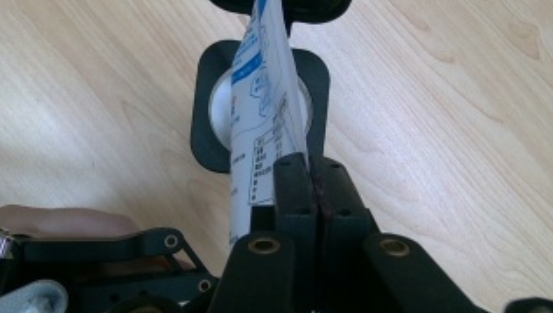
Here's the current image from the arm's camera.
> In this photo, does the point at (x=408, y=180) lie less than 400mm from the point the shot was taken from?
Yes.
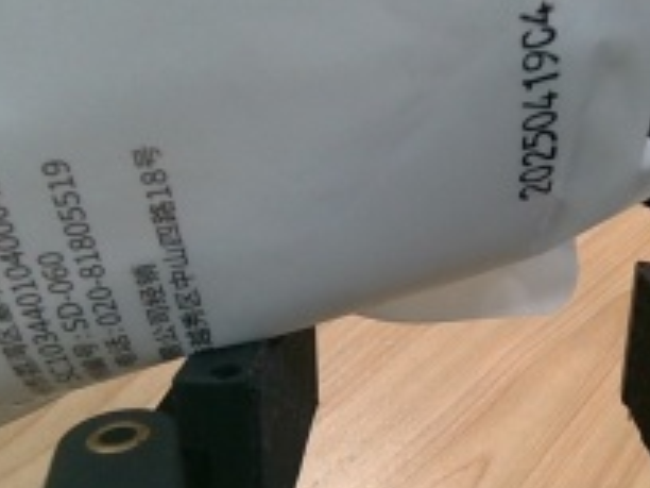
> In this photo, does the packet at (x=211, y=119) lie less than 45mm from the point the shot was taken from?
No.
